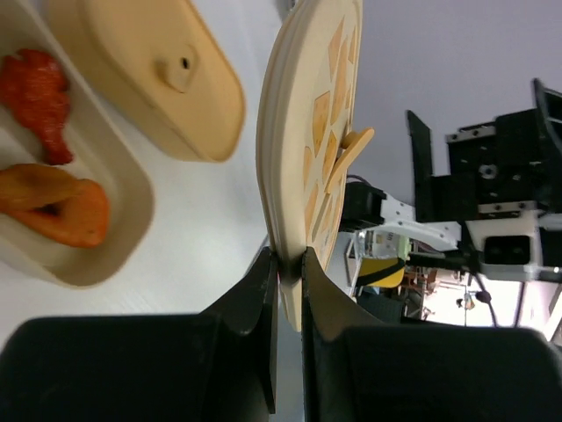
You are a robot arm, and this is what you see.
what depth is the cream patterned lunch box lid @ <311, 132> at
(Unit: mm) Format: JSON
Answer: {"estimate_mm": 105}
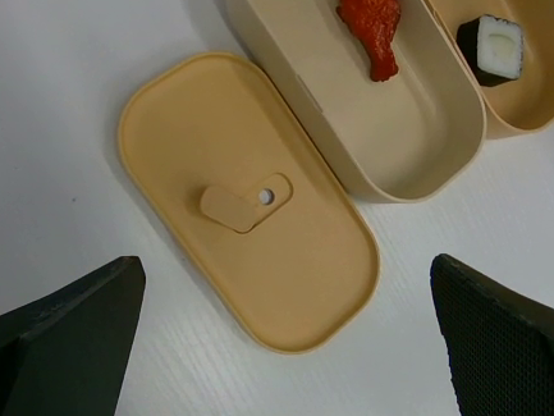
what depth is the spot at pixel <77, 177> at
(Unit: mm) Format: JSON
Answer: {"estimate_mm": 275}
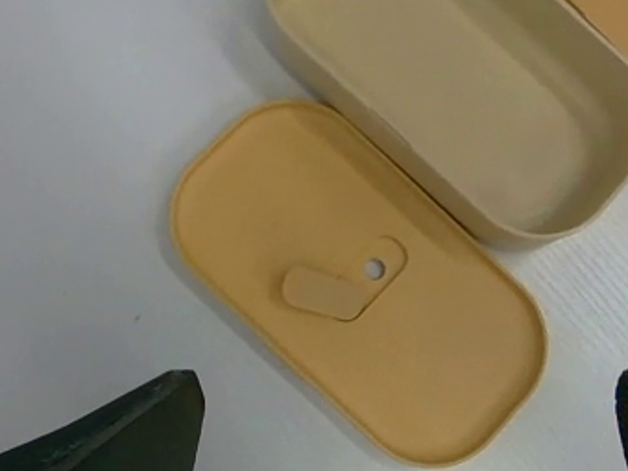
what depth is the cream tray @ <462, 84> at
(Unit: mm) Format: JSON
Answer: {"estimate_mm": 359}
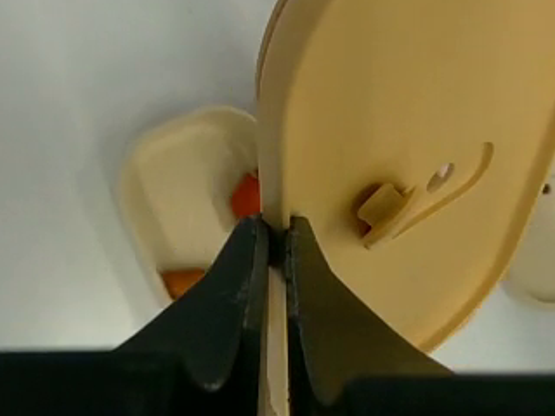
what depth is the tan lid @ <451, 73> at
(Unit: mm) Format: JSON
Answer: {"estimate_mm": 148}
